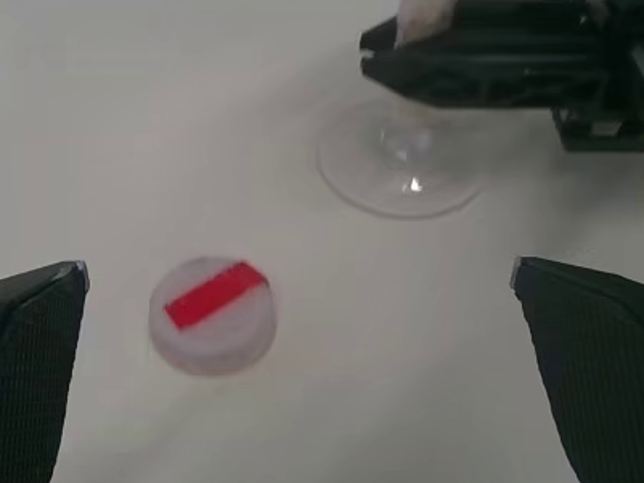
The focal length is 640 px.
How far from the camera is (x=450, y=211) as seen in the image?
244 millimetres

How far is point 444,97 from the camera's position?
221 mm

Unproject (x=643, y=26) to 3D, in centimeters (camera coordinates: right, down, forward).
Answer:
(9.8, -6.7, 20.3)

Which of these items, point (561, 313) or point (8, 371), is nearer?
point (8, 371)

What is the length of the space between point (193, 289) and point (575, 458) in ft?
0.457

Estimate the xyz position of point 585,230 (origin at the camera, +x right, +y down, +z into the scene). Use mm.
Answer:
(94, -4, 238)

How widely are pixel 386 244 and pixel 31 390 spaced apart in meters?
0.169

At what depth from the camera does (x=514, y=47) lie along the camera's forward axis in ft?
0.690

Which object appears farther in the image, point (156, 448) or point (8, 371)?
point (156, 448)

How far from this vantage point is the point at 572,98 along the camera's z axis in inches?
8.55

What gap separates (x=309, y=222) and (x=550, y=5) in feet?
0.367

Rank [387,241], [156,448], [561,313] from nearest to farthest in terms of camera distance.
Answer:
[561,313] → [156,448] → [387,241]

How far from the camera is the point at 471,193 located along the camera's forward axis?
25.0cm

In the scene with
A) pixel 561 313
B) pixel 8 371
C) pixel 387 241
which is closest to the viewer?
pixel 8 371

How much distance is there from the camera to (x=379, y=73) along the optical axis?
220 millimetres

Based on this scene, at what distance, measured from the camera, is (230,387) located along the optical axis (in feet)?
0.624

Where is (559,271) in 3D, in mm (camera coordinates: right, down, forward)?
(34, 4, 96)

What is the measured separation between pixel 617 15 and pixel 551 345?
0.492ft

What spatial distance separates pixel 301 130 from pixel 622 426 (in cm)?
20.9

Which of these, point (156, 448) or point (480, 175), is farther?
point (480, 175)

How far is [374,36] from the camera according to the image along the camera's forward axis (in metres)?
0.228

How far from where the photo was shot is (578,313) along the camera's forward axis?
90mm

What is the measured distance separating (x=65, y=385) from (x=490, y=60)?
171mm
